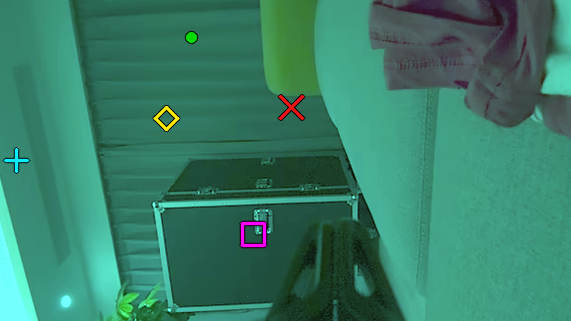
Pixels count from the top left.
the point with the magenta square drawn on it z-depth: 2.82 m.
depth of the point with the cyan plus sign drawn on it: 3.38 m.
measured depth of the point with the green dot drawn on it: 3.67 m.
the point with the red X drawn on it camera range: 3.77 m.
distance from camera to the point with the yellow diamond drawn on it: 3.84 m.
